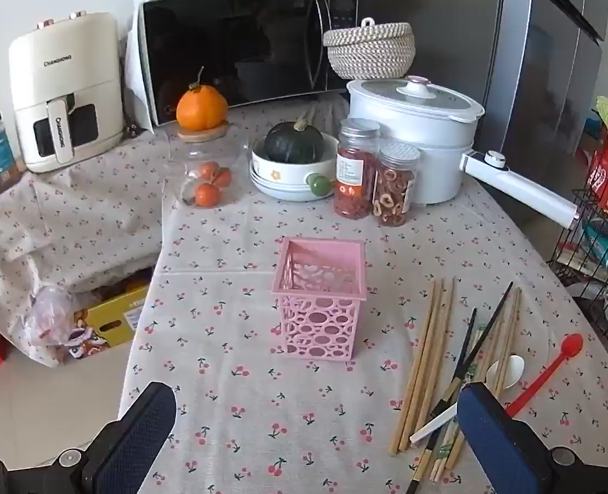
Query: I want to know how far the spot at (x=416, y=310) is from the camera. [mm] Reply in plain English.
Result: About 385 millimeters from the camera.
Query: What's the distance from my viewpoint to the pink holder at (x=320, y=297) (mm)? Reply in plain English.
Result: About 269 millimeters.
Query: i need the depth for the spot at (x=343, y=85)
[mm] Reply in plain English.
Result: Roughly 722 millimeters.
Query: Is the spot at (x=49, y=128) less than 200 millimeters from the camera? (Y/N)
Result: N.
